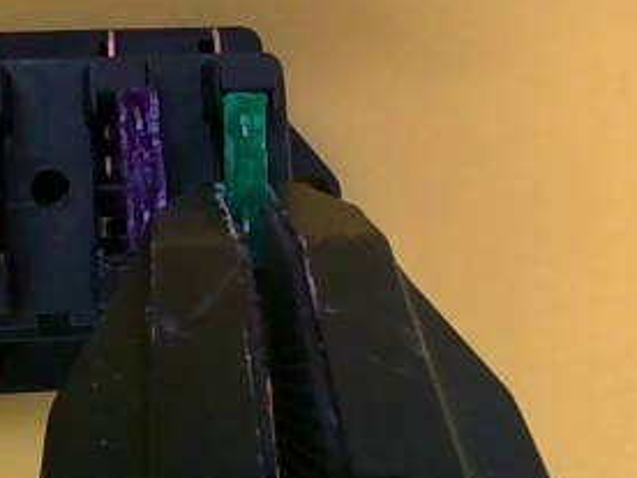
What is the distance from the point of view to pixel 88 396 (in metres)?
0.065

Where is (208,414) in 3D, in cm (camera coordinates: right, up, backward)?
(-0.8, -1.2, -6.3)

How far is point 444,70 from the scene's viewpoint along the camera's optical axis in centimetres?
14.3

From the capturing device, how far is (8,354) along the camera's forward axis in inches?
4.78

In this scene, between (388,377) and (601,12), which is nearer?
(388,377)

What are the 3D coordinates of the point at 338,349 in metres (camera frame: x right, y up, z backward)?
(0.001, -0.008, -0.069)

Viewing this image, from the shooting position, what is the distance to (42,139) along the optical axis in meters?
0.114

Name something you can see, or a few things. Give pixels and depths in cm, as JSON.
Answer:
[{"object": "green fuse", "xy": [243, 137], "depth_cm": 11.0}, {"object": "black fuse box", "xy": [35, 213], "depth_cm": 11.3}, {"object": "purple fuse", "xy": [139, 167], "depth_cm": 11.3}]

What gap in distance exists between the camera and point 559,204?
14.5 cm

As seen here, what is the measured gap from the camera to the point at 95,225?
0.115 meters

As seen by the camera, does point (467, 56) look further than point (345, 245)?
Yes

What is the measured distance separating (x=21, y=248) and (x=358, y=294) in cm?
5.6

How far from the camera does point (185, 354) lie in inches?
2.62

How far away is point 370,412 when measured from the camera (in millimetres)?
66

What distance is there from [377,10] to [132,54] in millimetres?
40

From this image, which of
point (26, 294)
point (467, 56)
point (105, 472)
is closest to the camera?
point (105, 472)

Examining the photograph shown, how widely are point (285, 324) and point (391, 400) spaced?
0.013 metres

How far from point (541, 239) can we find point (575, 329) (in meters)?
0.014
